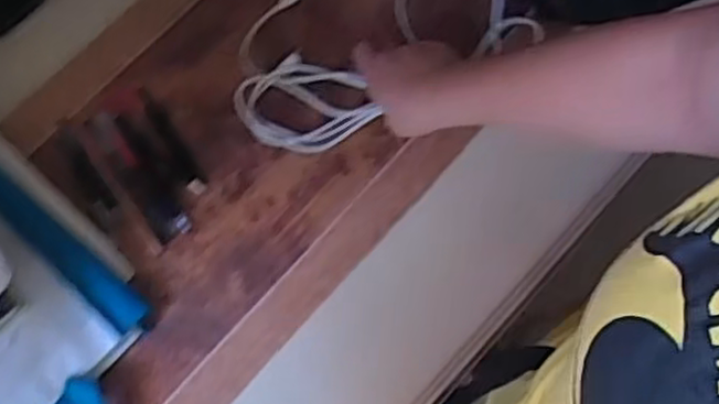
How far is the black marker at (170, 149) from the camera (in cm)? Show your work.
Edges: (140, 92), (200, 192)
Actual size across the line of sight ~ 10.7 cm
Size in pixels = sqrt((200 - 140)**2 + (192 - 92)**2) = 117 px
Focal length ~ 790 px
Distance = focal length * actual size / size in pixels = 790 * 10.7 / 117 = 72.2 cm
